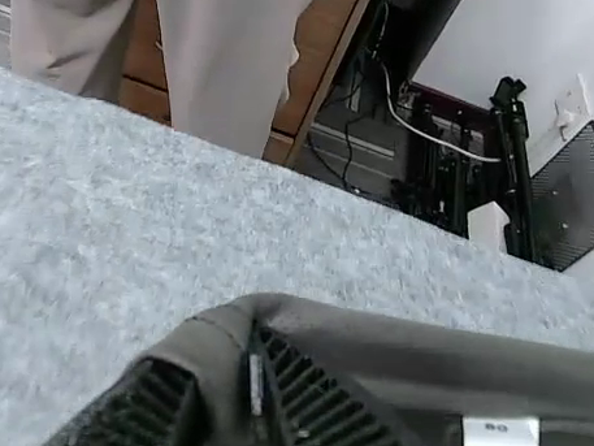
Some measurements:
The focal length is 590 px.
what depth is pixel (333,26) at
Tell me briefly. Pixel (333,26) sits about 84.5 centimeters away.
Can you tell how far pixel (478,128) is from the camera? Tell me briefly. It's about 135.0 centimeters away.
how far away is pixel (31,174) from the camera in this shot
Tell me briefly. The depth is 32.2 centimeters.
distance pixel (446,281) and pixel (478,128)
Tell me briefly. It comes to 110.3 centimeters.
